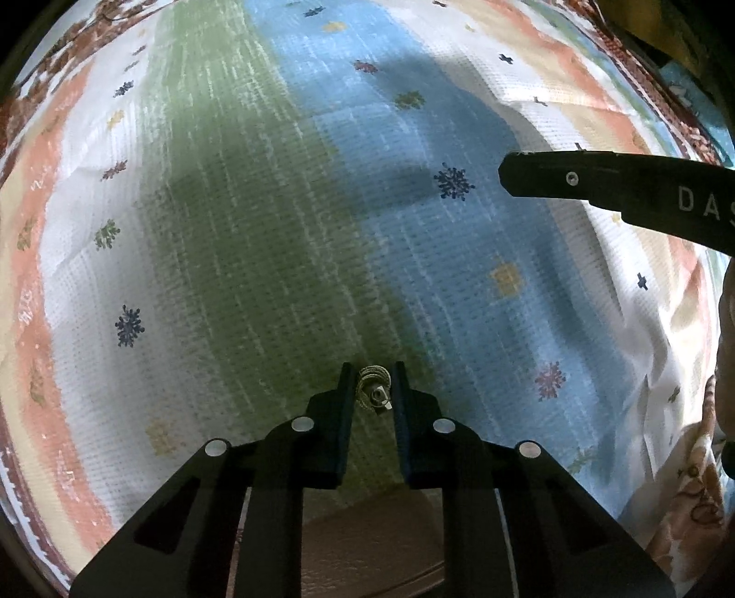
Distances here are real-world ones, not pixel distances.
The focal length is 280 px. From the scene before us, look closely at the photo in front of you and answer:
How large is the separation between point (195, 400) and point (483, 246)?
0.158 metres

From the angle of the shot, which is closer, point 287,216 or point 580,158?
point 580,158

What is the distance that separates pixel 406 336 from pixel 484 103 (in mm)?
171

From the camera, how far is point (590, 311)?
0.446 ft

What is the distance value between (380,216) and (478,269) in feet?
0.177

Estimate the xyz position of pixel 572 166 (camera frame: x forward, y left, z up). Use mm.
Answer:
(72, -71, 49)

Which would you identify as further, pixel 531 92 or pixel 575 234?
pixel 531 92

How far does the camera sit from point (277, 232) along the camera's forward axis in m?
0.121

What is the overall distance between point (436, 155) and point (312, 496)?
185 millimetres

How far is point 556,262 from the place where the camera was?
5.44 inches

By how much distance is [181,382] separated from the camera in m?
0.105

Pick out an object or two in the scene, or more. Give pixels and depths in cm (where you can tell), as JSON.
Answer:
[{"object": "cloth", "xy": [257, 257], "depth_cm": 11.8}, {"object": "ring", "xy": [375, 391]}]

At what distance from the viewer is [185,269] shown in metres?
0.113

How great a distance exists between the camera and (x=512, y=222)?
138mm

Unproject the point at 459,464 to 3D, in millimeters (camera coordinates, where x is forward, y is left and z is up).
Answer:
(60, -22, -40)

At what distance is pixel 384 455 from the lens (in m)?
0.115

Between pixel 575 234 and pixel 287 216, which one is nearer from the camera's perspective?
pixel 287 216

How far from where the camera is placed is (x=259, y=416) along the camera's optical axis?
10.9cm
